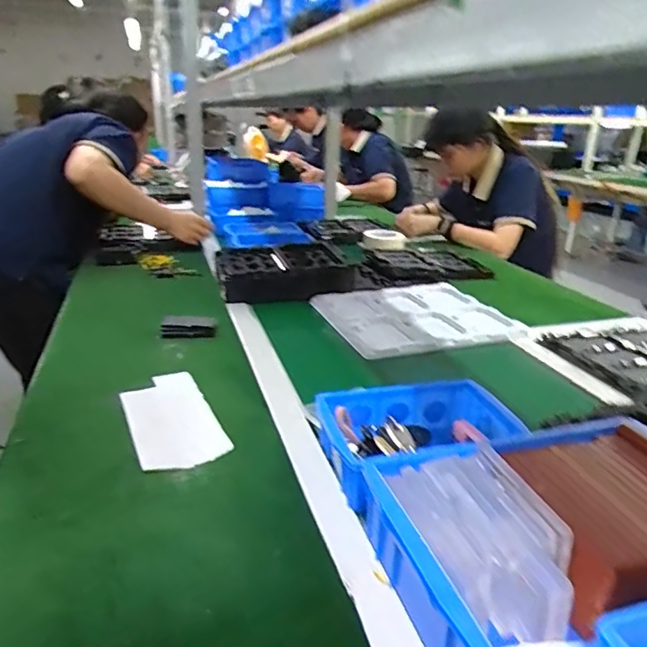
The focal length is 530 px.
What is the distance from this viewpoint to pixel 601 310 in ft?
3.707

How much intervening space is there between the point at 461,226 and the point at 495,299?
1.604ft

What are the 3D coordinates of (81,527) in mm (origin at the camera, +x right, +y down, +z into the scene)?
(-221, 186, 483)

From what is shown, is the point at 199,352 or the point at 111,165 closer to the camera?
the point at 199,352

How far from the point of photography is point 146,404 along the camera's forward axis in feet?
2.333

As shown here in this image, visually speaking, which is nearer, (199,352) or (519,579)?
(519,579)

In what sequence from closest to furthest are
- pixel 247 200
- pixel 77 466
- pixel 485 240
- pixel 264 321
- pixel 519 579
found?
pixel 519 579, pixel 77 466, pixel 264 321, pixel 485 240, pixel 247 200

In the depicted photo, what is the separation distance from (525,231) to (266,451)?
127.5cm

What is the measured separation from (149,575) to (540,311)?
95.9cm

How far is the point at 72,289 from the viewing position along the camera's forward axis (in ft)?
4.160

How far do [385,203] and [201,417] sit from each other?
1859 millimetres

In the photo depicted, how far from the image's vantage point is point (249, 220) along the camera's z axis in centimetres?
162.3

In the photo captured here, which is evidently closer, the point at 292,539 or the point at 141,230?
the point at 292,539

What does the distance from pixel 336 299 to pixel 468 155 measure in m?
0.785

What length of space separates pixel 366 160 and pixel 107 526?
2292mm

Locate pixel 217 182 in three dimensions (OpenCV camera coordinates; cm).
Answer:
(-40.5, -54.2, 203.5)

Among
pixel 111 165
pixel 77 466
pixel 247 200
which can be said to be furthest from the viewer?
pixel 247 200

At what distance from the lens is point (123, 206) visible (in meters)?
1.405

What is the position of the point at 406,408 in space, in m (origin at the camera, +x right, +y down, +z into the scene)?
(0.099, 0.102, 0.633)

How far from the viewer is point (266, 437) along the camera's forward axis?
610 millimetres

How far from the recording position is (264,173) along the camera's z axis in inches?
86.24

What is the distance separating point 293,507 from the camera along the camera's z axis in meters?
0.508

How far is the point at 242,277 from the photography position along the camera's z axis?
3.590 feet
